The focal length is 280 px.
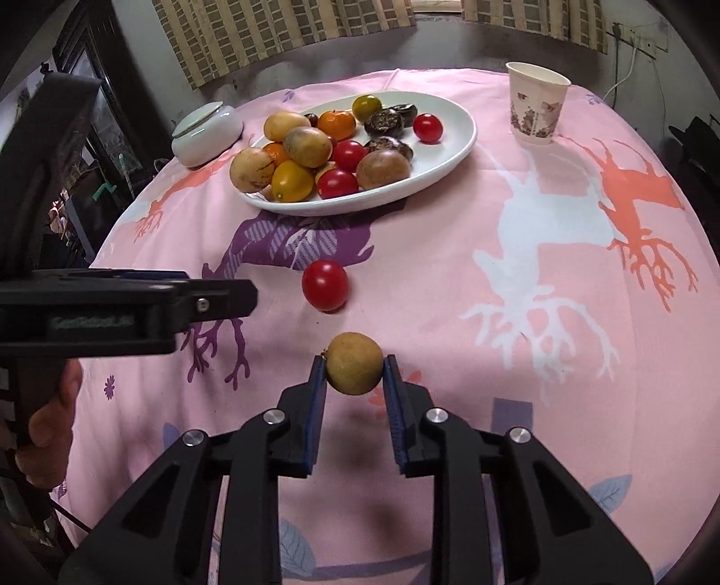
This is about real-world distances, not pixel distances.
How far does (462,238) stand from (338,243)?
0.302ft

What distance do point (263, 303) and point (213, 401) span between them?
0.080 metres

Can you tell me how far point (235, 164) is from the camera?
0.672 ft

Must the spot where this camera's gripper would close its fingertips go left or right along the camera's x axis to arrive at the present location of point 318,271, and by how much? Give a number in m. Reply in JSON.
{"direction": "left", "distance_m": 0.024}

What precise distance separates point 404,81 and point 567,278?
1.392ft

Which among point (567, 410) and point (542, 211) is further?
point (542, 211)

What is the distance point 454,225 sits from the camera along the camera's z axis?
192mm

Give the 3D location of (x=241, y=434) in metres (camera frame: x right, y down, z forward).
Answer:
(-0.033, 0.040, 0.067)

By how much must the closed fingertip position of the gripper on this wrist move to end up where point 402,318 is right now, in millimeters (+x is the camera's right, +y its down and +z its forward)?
(27, -22, 36)

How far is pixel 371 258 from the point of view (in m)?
0.194

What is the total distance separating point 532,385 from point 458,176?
0.598ft

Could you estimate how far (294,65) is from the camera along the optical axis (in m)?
0.759

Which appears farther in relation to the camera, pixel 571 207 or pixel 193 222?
pixel 193 222

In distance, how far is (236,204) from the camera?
10.91 inches

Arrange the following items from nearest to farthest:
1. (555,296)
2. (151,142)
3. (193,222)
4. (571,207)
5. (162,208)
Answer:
(555,296) → (571,207) → (193,222) → (162,208) → (151,142)

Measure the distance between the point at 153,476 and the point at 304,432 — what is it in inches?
1.84

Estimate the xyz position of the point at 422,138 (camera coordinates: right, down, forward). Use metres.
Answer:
(0.067, -0.158, 0.244)

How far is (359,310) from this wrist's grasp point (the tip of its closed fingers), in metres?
0.053

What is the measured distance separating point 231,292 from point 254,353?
7.0 cm

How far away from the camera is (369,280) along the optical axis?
0.606 feet

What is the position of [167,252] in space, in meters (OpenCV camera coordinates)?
(-0.225, -0.049, 0.272)

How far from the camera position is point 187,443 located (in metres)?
0.059

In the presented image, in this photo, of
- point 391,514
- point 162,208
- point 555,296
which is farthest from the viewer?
point 162,208

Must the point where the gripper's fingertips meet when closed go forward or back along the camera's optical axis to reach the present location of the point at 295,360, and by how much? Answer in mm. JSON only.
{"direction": "forward", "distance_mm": 37}

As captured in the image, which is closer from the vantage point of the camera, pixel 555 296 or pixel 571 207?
pixel 555 296

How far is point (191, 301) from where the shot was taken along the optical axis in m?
0.096

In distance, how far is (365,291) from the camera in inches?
7.14
